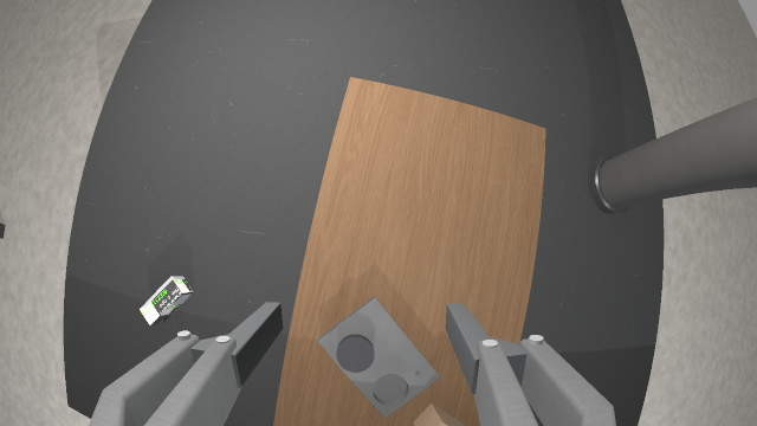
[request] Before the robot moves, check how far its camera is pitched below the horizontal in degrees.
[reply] 80
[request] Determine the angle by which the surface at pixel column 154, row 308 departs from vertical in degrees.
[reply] 89
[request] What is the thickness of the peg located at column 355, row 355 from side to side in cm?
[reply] 4.2
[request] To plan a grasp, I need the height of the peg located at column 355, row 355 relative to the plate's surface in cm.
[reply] 1.5
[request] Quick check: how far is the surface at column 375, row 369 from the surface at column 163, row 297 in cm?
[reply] 26.7
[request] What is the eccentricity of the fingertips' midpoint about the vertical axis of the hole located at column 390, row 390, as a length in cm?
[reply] 13.0
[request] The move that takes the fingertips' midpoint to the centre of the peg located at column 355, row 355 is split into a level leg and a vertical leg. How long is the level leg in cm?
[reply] 7.6
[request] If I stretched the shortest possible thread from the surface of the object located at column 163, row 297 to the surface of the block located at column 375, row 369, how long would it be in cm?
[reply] 17.1
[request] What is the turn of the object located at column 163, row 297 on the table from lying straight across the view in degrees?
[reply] 42
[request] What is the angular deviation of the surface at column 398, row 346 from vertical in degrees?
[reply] 90
